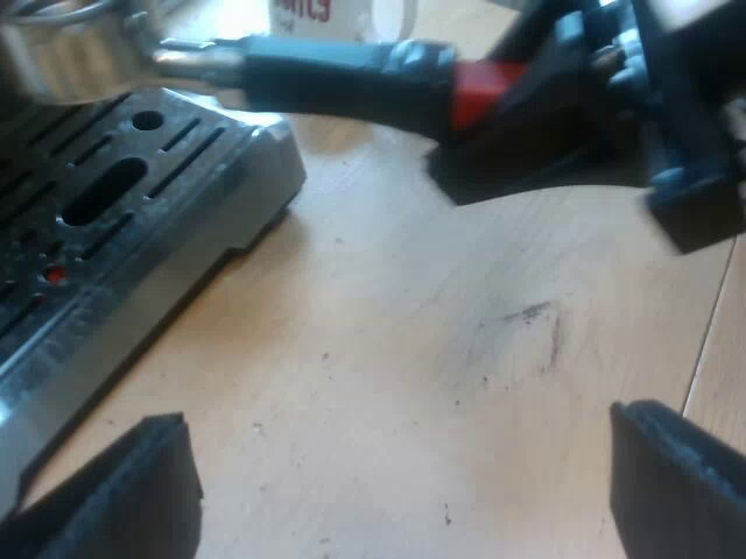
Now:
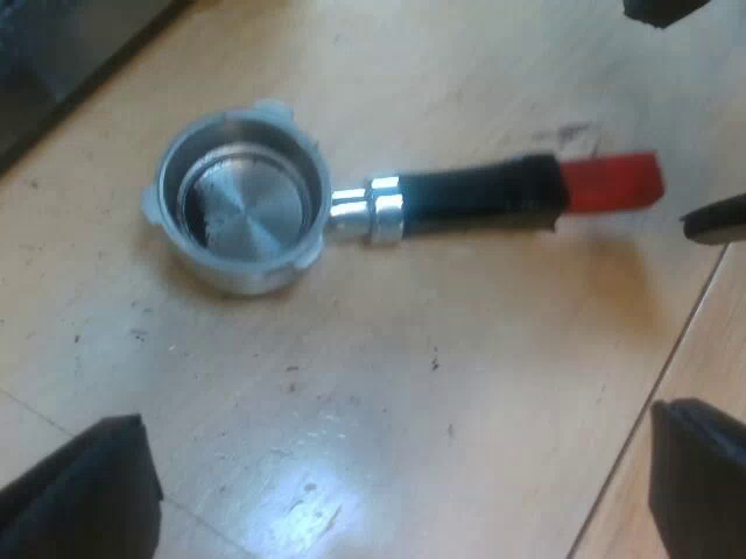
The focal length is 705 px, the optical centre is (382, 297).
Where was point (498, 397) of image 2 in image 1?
[508, 542]
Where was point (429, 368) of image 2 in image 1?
[443, 522]
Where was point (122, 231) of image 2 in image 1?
hidden
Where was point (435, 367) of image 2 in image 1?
[448, 522]
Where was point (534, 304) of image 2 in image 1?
[527, 455]
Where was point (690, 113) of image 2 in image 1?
[635, 277]
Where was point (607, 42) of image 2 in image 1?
[552, 236]
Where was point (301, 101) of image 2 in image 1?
[311, 325]
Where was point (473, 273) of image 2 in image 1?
[470, 436]
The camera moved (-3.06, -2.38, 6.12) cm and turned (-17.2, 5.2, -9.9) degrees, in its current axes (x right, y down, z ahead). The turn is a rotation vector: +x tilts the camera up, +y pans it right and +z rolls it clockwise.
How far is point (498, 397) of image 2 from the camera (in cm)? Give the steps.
Same point in image 1: (508, 542)
Lens distortion: small
Corrected for the turn = (508, 542) rotated by (17.2, -5.2, 9.9) degrees = (414, 332)
Disparity in x = 414 - 498 = -84 px
Pixels from centre = 414 - 382 = 32 px
Depth = (focal length × move right - pixels from centre × move ahead) / disparity = (705 × (-3.06) - 32 × 6.12) / (-84) = (-2157.3 - 195.84) / (-84) = -2353.14 / (-84) = 28.0 cm
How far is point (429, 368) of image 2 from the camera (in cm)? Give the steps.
Same point in image 1: (443, 522)
Lens distortion: small
Corrected for the turn = (443, 522) rotated by (17.2, -5.2, 9.9) degrees = (358, 305)
Disparity in x = 358 - 429 = -71 px
Pixels from centre = 358 - 382 = -24 px
Depth = (focal length × move right - pixels from centre × move ahead) / disparity = (705 × (-3.06) - (-24) × 6.12) / (-71) = (-2157.3 - (-146.88)) / (-71) = -2010.42 / (-71) = 28.3 cm
